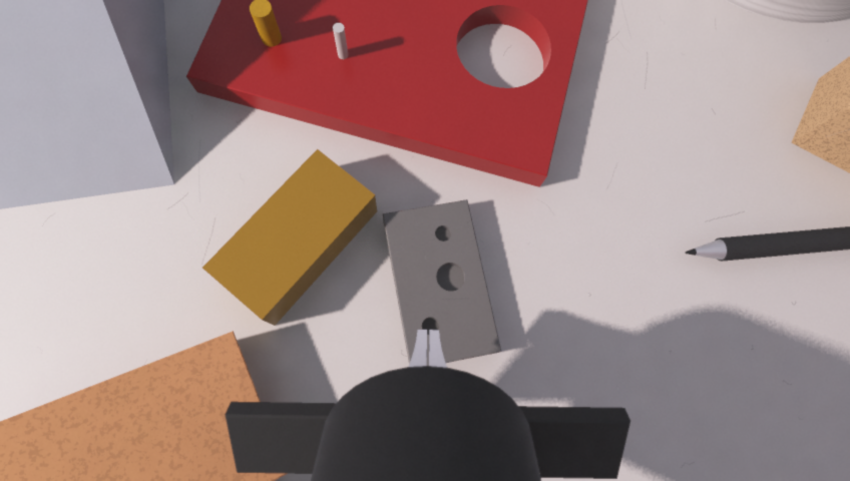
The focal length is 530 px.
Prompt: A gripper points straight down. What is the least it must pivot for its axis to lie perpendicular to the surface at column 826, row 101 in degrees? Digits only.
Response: 90

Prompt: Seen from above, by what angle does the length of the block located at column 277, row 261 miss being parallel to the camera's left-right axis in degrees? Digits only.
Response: 51

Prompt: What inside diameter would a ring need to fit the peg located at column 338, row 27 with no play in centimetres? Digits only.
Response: 0.5

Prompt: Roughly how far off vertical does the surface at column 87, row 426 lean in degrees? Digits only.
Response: 74

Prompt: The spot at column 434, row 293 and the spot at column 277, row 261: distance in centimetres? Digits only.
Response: 6.7

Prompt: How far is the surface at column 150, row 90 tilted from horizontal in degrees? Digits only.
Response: 90

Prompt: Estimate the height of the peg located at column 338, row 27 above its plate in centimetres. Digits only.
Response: 2.0

